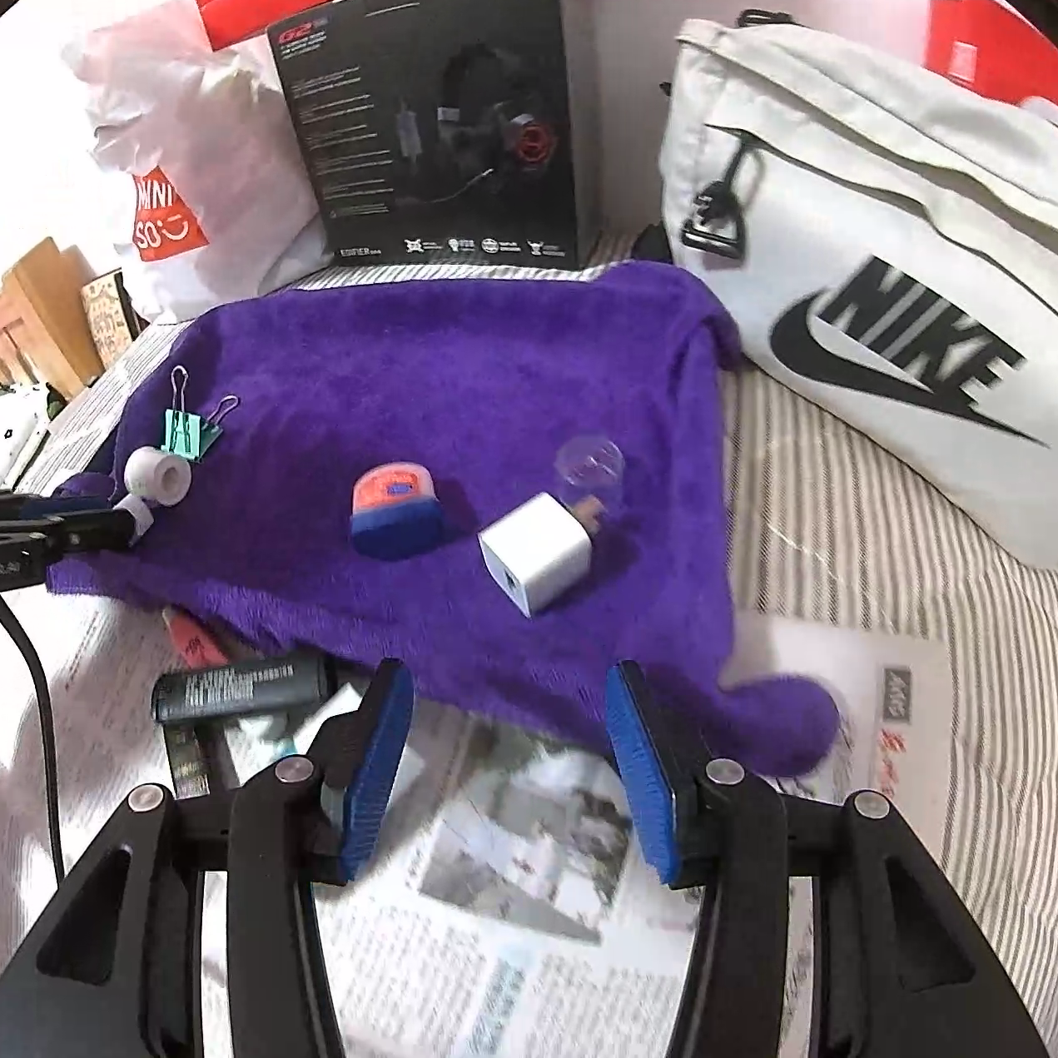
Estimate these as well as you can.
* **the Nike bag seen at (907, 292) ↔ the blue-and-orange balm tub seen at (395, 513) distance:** 23.3 centimeters
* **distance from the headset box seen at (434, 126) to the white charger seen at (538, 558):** 30.1 centimeters
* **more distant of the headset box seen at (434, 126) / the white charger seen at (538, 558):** The headset box
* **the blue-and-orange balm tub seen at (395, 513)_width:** 3.6 centimeters
